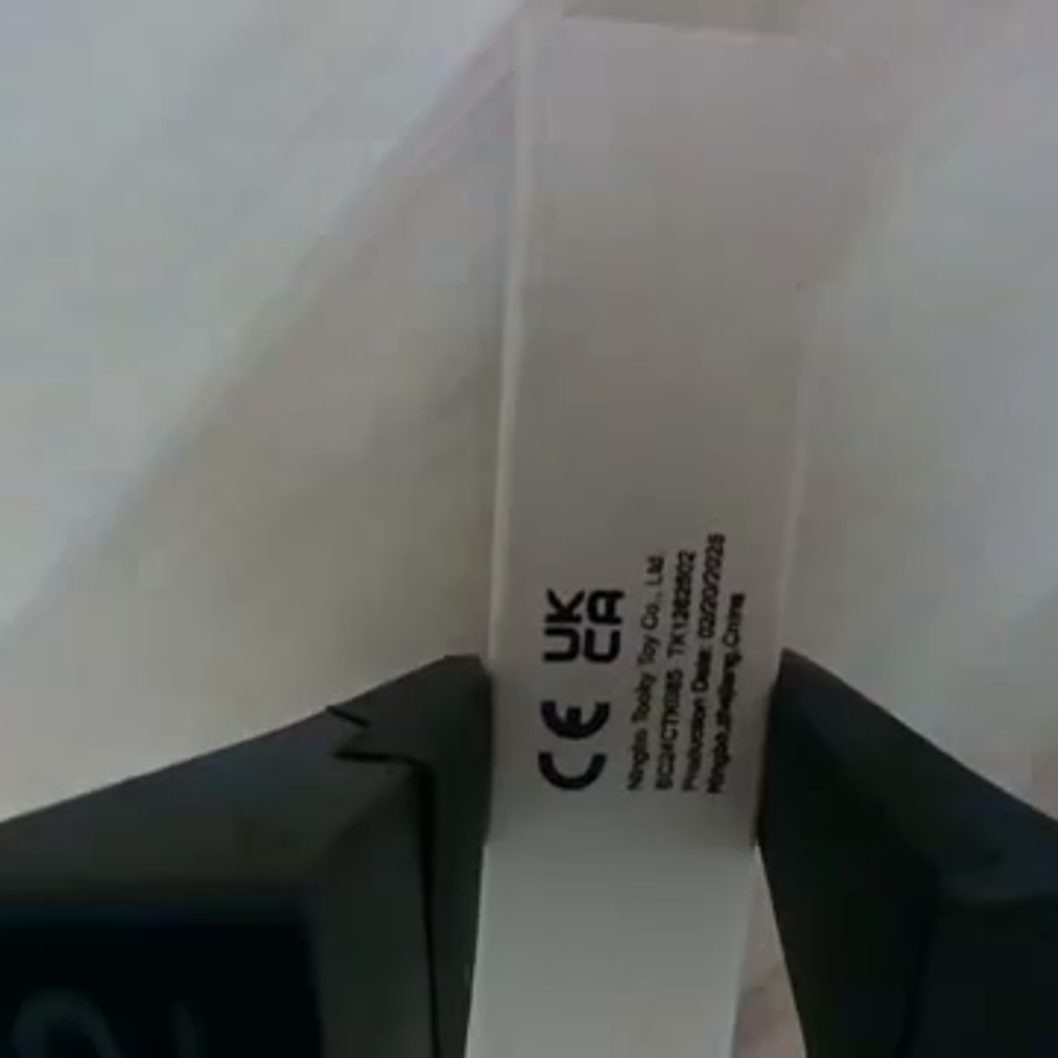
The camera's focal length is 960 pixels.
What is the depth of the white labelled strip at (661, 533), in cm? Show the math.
True size ≈ 3.3 cm
Edge pixels: (494, 526), (787, 539)
Apparent size = √((787 − 494)² + (539 − 526)²) = 293 px
Distance = focal length × true size / apparent size = 960 × 3.3 / 293 = 10.8 cm
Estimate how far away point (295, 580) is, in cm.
12.1
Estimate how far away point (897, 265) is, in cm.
11.1
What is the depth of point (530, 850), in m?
0.111
